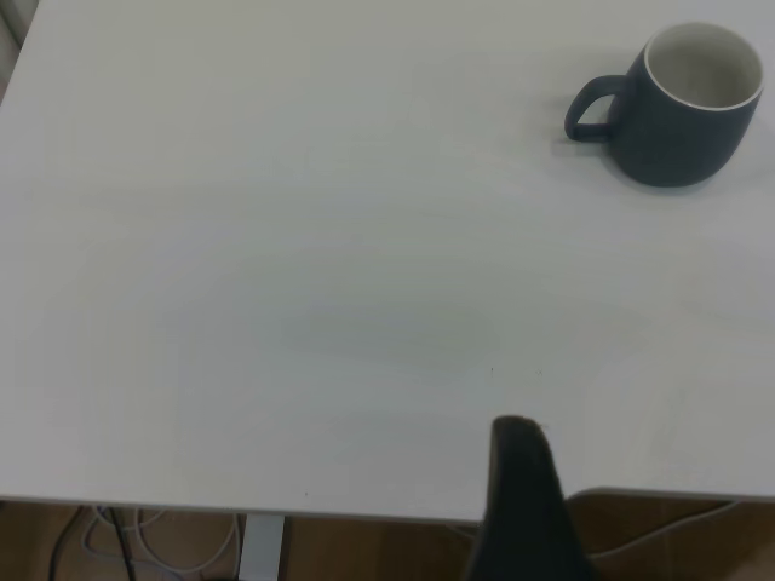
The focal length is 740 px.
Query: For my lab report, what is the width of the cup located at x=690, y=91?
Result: 0.090 m
